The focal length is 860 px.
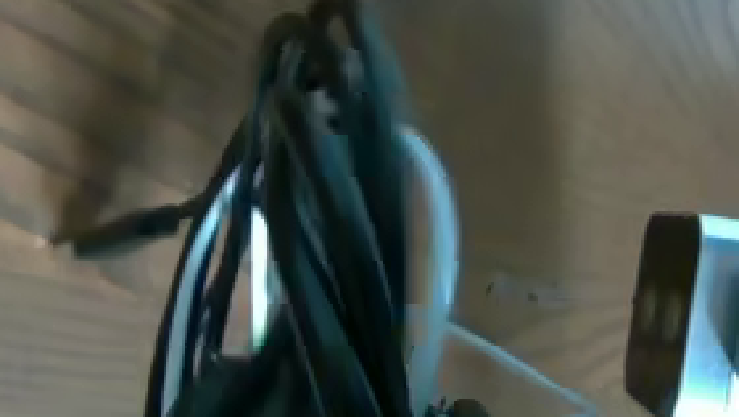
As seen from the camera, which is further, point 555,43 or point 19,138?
point 555,43

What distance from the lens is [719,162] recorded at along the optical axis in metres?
0.627

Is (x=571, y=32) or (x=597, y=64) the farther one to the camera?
(x=597, y=64)

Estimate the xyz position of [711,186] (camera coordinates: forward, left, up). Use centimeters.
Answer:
(62.4, -25.2, 1.7)

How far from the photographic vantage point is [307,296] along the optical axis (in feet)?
0.331

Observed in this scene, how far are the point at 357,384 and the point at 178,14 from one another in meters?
0.184

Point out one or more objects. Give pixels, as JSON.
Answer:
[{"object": "white cable", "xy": [436, 228]}]

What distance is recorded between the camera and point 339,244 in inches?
4.07

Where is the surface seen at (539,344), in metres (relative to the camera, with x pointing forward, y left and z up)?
(0.485, -0.096, -0.075)

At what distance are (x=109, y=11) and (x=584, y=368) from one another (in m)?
0.398

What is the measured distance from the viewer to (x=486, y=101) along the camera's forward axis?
0.385 metres

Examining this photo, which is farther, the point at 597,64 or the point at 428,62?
the point at 597,64

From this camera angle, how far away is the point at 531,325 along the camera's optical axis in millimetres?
471

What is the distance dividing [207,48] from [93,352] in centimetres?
9.9

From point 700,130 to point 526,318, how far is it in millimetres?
218

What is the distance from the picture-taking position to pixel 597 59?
0.449 meters

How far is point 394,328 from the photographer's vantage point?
0.332ft

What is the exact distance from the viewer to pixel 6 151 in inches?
8.98
